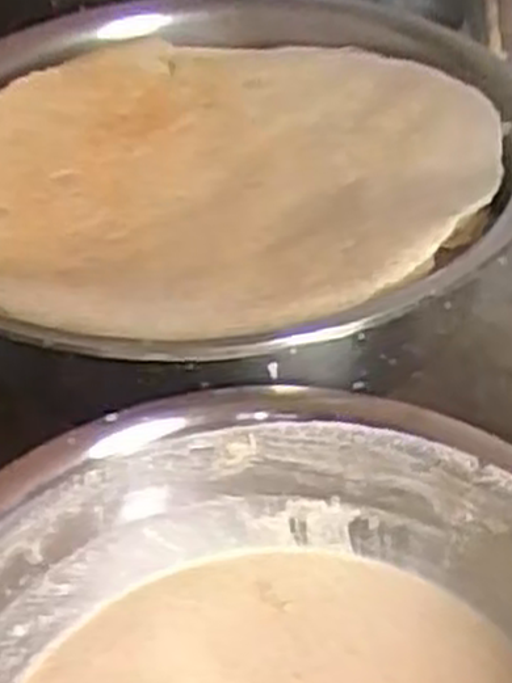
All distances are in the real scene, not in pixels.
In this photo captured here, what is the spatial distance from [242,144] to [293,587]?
1.758 feet

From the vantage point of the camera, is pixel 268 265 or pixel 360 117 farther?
pixel 360 117

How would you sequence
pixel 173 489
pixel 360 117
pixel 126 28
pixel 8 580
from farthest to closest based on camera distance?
pixel 126 28
pixel 360 117
pixel 173 489
pixel 8 580

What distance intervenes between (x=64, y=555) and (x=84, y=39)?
708 millimetres

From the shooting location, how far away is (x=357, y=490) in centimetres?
88.1

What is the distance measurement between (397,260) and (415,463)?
0.188m

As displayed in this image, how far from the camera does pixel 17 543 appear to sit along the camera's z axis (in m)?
0.807

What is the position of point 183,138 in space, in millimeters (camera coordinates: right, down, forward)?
(-81, -221, 1197)

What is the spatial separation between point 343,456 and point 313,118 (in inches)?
20.46

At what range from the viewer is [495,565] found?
830mm

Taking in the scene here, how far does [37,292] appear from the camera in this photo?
3.071ft

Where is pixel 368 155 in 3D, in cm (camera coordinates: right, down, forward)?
(11.8, -19.2, 114.2)

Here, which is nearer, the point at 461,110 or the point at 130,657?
the point at 130,657

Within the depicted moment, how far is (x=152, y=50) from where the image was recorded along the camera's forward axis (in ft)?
4.371

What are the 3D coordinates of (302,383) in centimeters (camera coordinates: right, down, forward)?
(4.0, 3.7, 89.8)

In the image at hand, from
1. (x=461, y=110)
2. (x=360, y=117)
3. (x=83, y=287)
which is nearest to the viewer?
(x=83, y=287)

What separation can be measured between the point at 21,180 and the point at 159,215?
149 millimetres

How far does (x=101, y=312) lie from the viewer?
2.973ft

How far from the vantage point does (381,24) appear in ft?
4.173

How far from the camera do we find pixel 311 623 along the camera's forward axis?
85.4 centimetres

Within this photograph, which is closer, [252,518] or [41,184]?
[252,518]

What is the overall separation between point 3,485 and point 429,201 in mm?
501

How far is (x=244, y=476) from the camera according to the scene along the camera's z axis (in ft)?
2.925
